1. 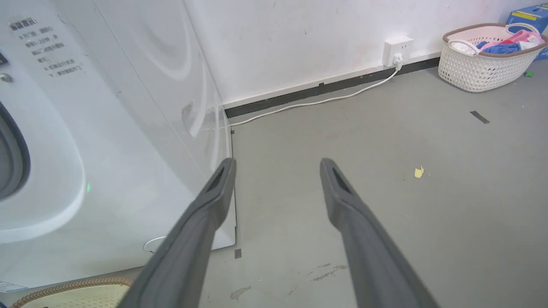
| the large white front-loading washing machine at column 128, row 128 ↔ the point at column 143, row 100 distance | 3.6 centimeters |
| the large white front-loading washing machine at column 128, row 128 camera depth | 21.9 centimeters |
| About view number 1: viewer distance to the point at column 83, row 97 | 18.9 centimeters |
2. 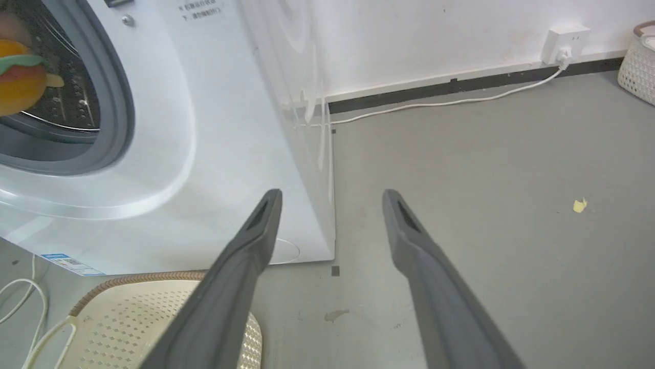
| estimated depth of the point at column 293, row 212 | 35.9 centimeters |
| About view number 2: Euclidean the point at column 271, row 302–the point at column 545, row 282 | 48.7 centimeters |
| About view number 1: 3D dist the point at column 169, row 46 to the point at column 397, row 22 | 75.9 centimeters |
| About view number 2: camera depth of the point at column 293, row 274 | 51.0 centimeters |
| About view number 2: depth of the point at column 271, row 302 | 48.2 centimeters |
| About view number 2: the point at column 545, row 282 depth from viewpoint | 40.9 centimeters |
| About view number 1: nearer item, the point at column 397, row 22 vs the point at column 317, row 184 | the point at column 317, row 184 |
